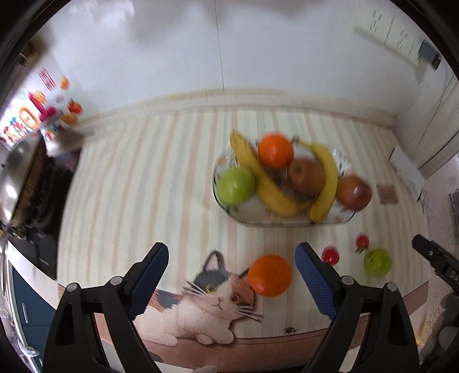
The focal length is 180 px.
**Question:** open gripper how much for the large green fruit at (236, 184)? Reply in plain English.
**Answer:** The large green fruit at (236, 184) has a width of 59mm.

**Question:** Which is farther from the spot the photo was taken from, the round orange citrus fruit at (270, 273) or the large green fruit at (236, 184)? Reply in plain English.
**Answer:** Of the round orange citrus fruit at (270, 273) and the large green fruit at (236, 184), the more distant from the viewpoint is the large green fruit.

**Question:** the depth at the plate? Reply in plain English.
**Answer:** The camera sees the plate at a depth of 284mm.

**Question:** Could you tell me how far apart the plate at (252, 211) and the large green fruit at (236, 184) really are? Reply in plain English.
**Answer:** The plate at (252, 211) and the large green fruit at (236, 184) are 62mm apart.

